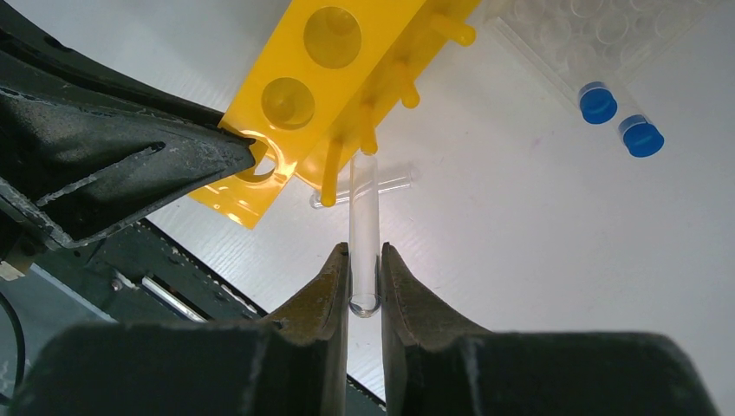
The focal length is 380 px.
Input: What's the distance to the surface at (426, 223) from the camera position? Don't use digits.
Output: Two hundred eighty millimetres
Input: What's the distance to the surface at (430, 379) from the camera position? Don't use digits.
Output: Forty-nine millimetres
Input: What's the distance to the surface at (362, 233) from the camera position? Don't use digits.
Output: One hundred forty-three millimetres
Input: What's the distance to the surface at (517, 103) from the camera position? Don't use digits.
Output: Two hundred thirty-eight millimetres
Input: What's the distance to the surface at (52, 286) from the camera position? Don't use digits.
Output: Three hundred fifty-one millimetres
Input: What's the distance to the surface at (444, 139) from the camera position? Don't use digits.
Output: Two hundred fifty-three millimetres
